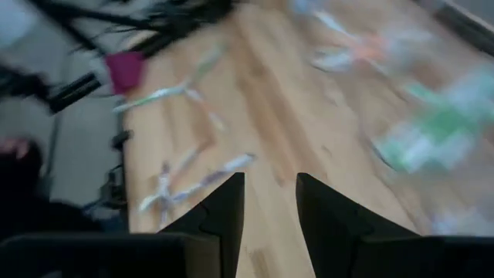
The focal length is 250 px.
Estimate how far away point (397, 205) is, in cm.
36.3
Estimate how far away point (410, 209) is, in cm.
35.6
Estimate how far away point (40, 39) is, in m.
3.356
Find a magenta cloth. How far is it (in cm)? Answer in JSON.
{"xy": [124, 62], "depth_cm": 69.4}
